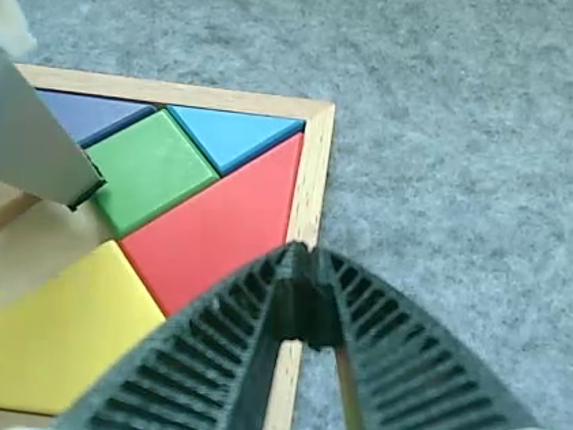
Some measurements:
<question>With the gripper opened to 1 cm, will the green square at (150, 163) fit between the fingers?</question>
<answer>No.</answer>
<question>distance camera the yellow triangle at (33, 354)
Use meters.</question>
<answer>0.161 m.</answer>
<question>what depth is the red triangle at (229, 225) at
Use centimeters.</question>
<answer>18.6 cm.</answer>
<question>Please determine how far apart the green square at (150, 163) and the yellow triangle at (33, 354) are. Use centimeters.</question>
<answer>6.3 cm.</answer>
